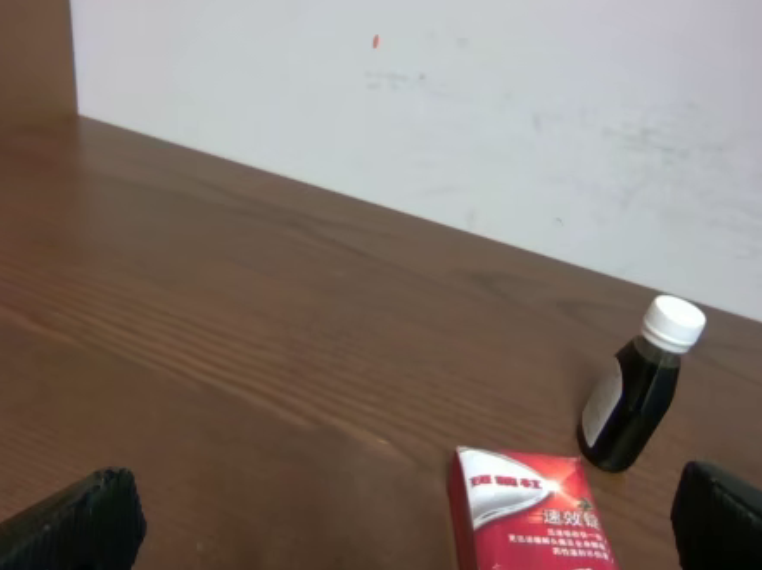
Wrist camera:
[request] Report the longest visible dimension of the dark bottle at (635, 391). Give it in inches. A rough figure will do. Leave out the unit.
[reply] 5
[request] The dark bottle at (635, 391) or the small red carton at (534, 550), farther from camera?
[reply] dark bottle
